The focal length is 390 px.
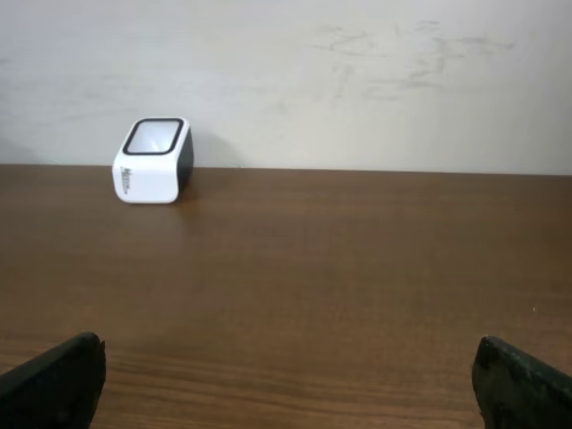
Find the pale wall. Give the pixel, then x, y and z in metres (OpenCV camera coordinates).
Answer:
(303, 72), at (0.025, -0.209, 0.565)

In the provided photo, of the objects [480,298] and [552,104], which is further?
[552,104]

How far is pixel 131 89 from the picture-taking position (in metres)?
0.608

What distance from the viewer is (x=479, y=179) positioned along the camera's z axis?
58.0 cm

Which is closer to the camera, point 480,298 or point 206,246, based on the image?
point 480,298

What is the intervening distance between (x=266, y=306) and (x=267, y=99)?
35.0cm

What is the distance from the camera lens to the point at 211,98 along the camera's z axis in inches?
23.59

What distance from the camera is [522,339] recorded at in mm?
314

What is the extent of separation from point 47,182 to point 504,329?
657mm

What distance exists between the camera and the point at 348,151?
2.014 ft

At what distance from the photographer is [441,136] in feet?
1.916

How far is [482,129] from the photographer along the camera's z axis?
0.570m

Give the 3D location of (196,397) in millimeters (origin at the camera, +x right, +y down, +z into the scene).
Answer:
(-65, 132, 278)

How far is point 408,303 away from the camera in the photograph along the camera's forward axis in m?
0.354

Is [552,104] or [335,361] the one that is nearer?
[335,361]

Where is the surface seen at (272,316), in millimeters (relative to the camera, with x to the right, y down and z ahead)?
(-12, 91, 346)

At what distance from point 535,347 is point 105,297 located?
381 mm

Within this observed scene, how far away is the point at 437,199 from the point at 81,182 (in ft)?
1.775
